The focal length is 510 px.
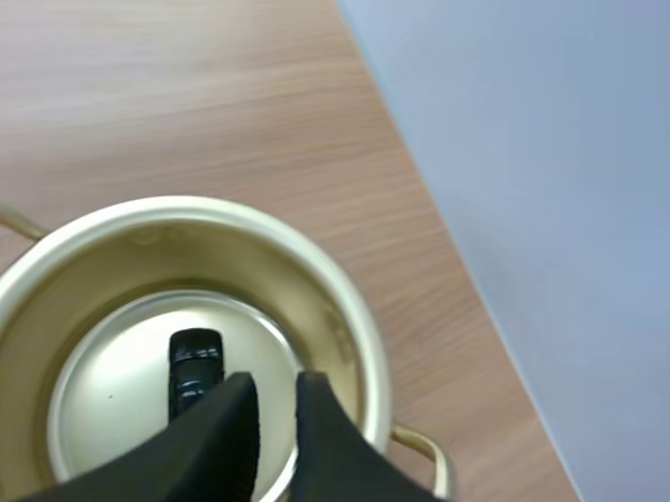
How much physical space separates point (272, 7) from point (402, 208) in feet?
0.61

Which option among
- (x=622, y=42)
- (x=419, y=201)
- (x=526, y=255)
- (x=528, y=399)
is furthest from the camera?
(x=419, y=201)

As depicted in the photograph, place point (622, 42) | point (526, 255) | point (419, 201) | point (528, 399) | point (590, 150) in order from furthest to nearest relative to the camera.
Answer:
1. point (419, 201)
2. point (528, 399)
3. point (526, 255)
4. point (590, 150)
5. point (622, 42)

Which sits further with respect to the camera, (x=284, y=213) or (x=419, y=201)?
(x=419, y=201)

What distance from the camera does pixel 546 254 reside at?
263 mm

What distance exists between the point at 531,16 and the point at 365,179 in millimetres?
141

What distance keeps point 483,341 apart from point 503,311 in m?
0.02

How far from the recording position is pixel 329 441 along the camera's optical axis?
3.19 inches

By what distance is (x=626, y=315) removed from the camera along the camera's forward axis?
0.23 m

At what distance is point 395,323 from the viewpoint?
0.30 metres

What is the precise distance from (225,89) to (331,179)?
0.309 feet

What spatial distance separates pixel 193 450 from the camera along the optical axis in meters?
0.07

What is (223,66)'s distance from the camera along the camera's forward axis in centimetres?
34.5

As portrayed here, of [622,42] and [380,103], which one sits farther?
[380,103]

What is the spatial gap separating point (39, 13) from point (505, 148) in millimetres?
302

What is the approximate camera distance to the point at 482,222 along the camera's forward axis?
0.999ft

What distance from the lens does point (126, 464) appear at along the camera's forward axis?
0.07 metres

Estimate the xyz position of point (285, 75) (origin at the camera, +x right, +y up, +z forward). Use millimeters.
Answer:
(-35, 124, 356)

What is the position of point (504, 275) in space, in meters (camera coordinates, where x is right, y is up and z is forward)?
(0.100, -0.014, 0.298)

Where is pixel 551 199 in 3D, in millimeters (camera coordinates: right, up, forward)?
(107, 26, 249)

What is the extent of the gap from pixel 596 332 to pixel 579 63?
0.413 ft

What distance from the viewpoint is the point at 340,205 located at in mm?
323

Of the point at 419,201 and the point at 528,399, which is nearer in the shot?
the point at 528,399
